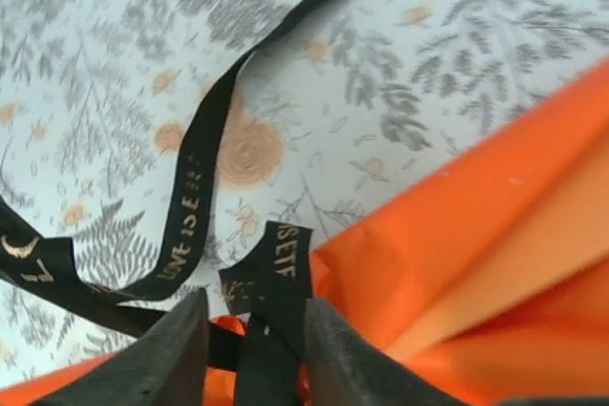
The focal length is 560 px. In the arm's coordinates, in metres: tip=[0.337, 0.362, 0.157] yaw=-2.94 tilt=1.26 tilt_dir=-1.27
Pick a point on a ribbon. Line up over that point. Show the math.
Ribbon: at (266, 388)
Where the gripper would land: (346, 377)
Offset right in the image ≈ -0.018 m
Offset up in the image ≈ -0.013 m
Image right, in the arm's axes = (cos(yaw), sin(yaw)) = (cos(-2.94), sin(-2.94)) = (-0.980, -0.200)
Image up, in the arm's axes = (-sin(yaw), cos(yaw)) = (0.200, -0.980)
Move = offset right × image right + offset up × image up = -0.018 × (-0.980, -0.200) + (-0.013) × (0.200, -0.980) = (0.015, 0.016) m
Target = tip + move = (0.337, 0.362) + (0.015, 0.016) = (0.352, 0.378) m
Length of the move = √(0.015² + 0.016²) = 0.022 m
Lined up already (within 0.02 m)? 0.022 ≥ 0.02, so no
